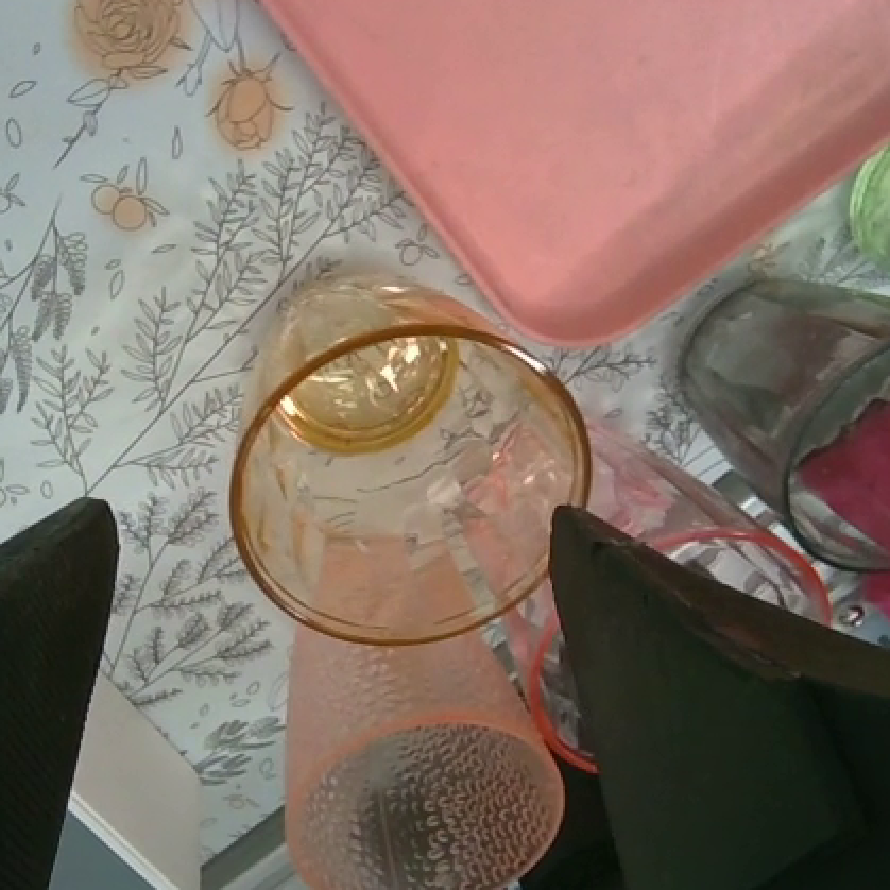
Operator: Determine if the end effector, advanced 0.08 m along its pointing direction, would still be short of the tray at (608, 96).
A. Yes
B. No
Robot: A
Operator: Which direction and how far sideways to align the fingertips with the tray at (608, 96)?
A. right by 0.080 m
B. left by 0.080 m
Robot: A
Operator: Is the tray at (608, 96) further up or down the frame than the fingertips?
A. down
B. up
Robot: B
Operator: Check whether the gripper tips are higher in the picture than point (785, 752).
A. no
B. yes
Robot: B
